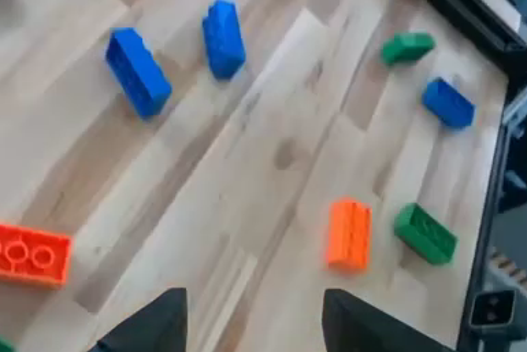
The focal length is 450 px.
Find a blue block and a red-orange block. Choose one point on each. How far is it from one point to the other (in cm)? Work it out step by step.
Blue block: pixel (147, 88), depth ≈ 34.9 cm
Red-orange block: pixel (7, 251), depth ≈ 27.5 cm
Offset across the image ≈ 14.6 cm
Depth offset = 34.9 − 27.5 = 7.4 cm
Total distance = √(offset across the image² + depth offset²) = √(14.6² + 7.4²) = 16.4 cm
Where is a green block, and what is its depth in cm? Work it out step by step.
Pixel: (425, 234)
Edge pixels: (399, 213), (453, 258)
Size in pixels = √((453 − 399)² + (258 − 213)²) = 70 px
Physical size ≈ 7.2 cm
Distance = focal length × physical size ÷ size in pixels = 450 × 7.2 ÷ 70 = 46.3 cm
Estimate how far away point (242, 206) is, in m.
0.390
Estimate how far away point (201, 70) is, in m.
0.419
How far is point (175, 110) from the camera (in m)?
0.392
